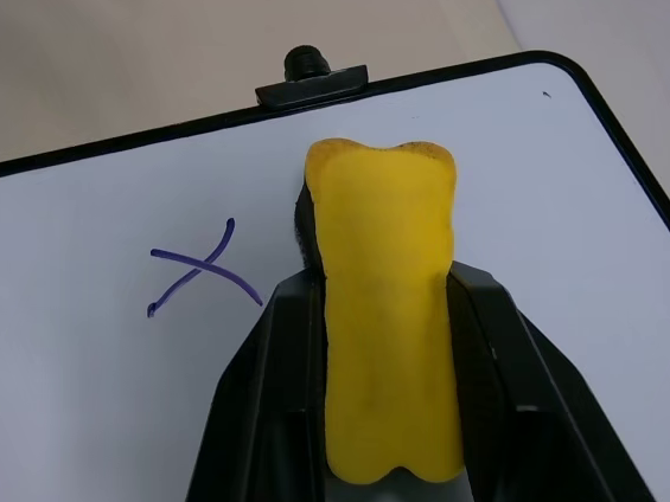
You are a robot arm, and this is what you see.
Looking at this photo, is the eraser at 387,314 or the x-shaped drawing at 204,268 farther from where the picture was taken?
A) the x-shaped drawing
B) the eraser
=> A
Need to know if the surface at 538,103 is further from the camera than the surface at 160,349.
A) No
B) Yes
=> B
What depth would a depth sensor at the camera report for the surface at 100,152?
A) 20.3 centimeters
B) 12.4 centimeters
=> B
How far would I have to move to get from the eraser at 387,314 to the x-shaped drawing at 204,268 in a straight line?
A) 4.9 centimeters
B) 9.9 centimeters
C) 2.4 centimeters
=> A
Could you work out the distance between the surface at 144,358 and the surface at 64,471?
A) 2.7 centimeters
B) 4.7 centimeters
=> A
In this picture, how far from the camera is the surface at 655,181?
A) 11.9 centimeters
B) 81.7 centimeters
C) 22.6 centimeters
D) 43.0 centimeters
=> A
